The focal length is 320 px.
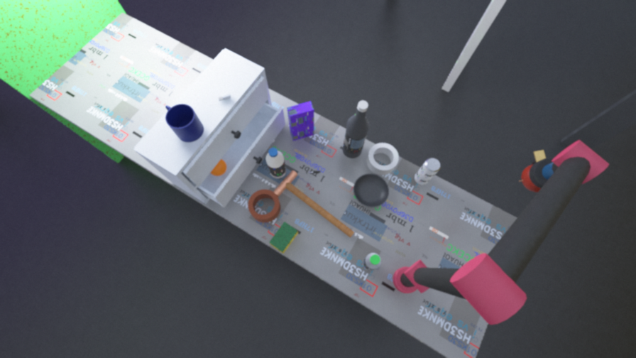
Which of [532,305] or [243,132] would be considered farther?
[532,305]

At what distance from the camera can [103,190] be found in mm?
1872

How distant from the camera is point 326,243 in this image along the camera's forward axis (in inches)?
43.91

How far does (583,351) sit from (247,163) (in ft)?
6.146

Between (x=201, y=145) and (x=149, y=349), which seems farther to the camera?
(x=149, y=349)

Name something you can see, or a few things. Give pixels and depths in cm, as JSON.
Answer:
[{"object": "bottle", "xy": [275, 163], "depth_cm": 109.0}, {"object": "mug", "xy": [182, 118], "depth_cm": 95.9}]

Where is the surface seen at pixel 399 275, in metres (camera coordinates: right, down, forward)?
(0.268, 0.314, 1.046)

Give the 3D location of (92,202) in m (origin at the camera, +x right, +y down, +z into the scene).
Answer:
(-1.298, 0.137, 1.845)

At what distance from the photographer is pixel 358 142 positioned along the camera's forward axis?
1117 mm

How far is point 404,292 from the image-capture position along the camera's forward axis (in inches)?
40.57

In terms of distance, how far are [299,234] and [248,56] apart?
159.4 centimetres

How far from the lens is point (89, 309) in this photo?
64.49 inches

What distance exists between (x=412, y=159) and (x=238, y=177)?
3.976 feet

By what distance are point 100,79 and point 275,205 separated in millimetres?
962

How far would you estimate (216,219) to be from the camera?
1.818 m

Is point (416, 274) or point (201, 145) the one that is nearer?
point (416, 274)

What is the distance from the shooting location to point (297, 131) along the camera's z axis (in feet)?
3.944

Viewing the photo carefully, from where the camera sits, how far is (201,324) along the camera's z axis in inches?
63.72
